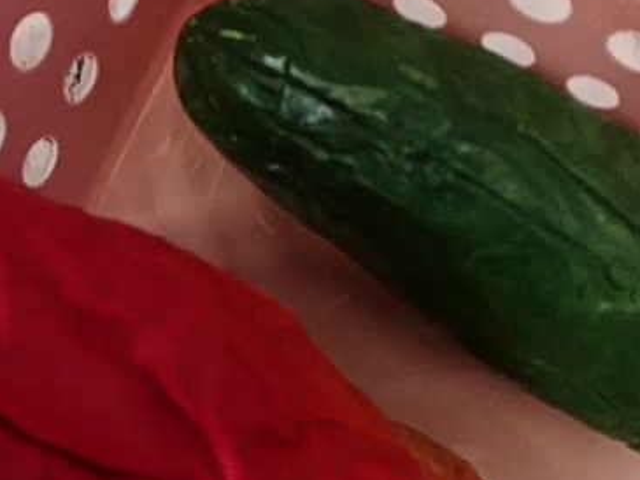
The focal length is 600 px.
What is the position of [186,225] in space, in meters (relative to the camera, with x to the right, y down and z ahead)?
(-0.024, -0.003, 0.110)

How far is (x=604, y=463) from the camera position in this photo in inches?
4.01

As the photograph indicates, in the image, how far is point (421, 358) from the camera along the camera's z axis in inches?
4.16

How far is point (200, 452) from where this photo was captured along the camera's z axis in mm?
61

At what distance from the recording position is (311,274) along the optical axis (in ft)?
0.354

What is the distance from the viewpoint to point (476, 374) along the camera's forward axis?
0.345 ft

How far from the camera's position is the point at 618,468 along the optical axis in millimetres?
102

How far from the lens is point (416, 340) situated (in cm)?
10.6

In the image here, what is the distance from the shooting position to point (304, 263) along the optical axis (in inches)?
4.26

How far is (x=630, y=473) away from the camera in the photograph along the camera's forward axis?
3.99 inches
